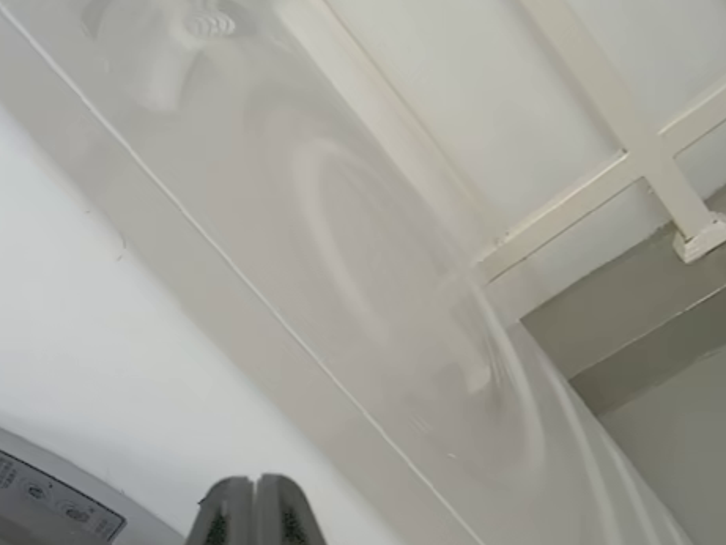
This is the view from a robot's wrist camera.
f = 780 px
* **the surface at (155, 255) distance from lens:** 24.6 cm
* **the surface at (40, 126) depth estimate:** 23.6 cm
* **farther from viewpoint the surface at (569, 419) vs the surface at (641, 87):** the surface at (641, 87)
